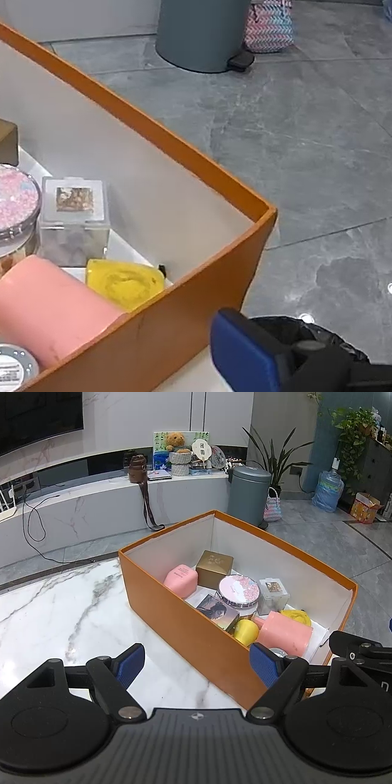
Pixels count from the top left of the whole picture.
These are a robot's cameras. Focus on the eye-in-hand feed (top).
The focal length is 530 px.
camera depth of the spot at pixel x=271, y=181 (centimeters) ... 116.2
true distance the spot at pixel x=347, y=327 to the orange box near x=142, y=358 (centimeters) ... 73.8
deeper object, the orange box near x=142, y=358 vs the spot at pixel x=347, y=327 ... spot at pixel x=347, y=327
